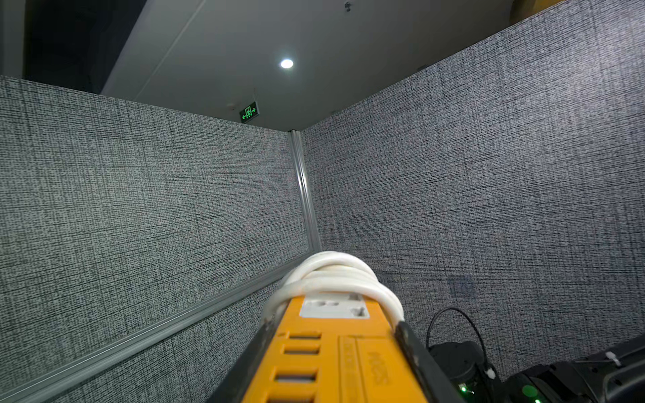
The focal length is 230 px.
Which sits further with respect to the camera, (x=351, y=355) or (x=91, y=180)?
(x=91, y=180)

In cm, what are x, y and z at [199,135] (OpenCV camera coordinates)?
(-35.9, -18.1, 62.1)

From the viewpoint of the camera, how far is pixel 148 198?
20.02 inches

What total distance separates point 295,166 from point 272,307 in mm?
825

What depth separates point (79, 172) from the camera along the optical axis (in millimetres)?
428

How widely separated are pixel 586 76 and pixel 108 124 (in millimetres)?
1015

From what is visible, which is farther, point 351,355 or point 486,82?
point 486,82

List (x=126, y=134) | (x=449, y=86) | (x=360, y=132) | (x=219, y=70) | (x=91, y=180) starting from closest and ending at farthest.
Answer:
1. (x=91, y=180)
2. (x=126, y=134)
3. (x=449, y=86)
4. (x=360, y=132)
5. (x=219, y=70)

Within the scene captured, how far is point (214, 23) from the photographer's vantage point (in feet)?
5.519

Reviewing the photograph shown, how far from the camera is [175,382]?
510 mm

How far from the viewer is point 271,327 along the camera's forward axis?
0.079 meters

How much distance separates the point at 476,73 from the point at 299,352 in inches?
28.88

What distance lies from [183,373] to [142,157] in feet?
1.559

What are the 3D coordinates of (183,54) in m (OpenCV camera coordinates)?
(-1.219, -1.179, 1.872)

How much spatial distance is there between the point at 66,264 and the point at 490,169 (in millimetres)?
922

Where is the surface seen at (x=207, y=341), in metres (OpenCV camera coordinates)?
(-0.309, 0.319, 0.566)

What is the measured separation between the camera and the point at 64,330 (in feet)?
1.271

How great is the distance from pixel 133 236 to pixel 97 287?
0.102 metres

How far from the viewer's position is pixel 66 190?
0.411 metres

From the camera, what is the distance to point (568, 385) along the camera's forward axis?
0.855 ft

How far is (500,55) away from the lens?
0.549m

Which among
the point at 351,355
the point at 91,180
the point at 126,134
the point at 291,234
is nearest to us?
the point at 351,355

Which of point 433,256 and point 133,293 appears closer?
point 133,293
